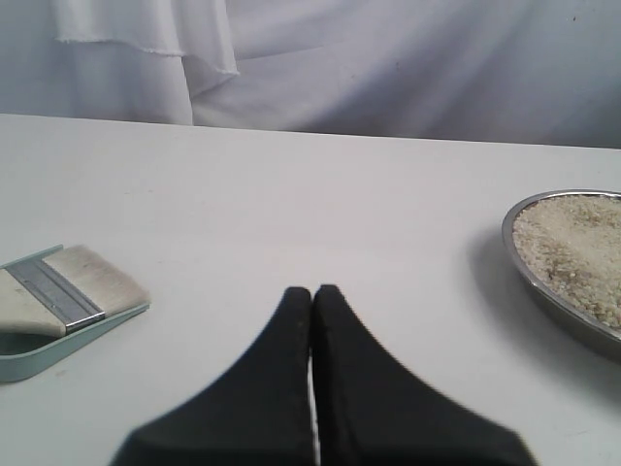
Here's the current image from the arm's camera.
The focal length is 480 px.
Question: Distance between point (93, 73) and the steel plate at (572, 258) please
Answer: 69.7 cm

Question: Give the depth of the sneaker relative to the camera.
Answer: sneaker not found

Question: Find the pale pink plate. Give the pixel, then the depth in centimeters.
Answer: not in this picture

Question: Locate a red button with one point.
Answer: not found

